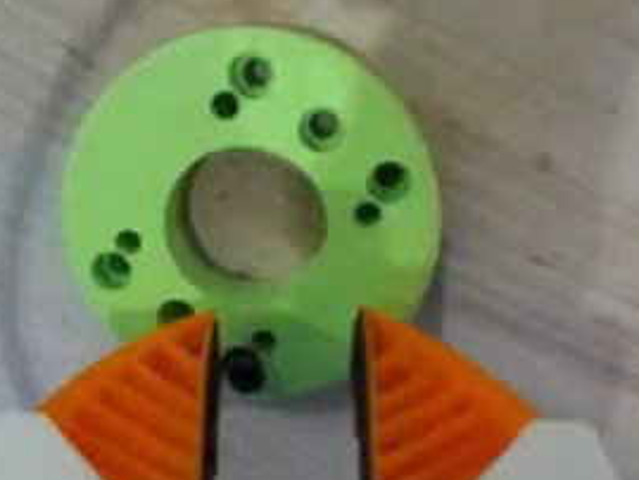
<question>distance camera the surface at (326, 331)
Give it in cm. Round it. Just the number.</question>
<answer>22</answer>
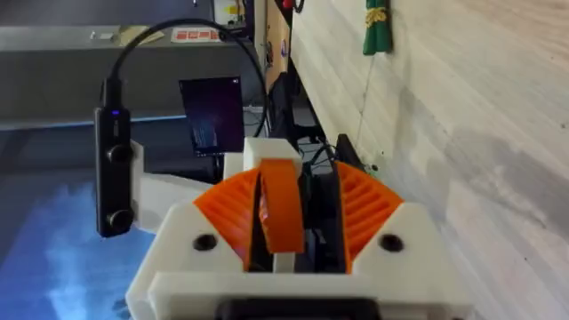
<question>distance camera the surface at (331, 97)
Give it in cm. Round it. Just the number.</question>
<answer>58</answer>
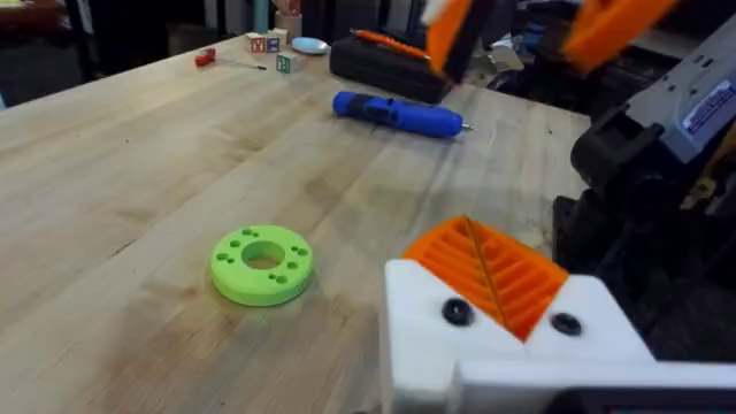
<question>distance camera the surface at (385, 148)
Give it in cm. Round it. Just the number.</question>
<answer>62</answer>
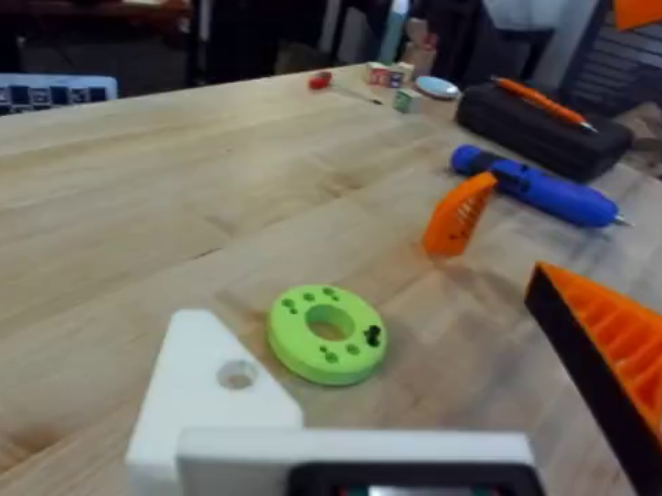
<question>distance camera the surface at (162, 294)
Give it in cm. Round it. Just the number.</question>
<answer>38</answer>
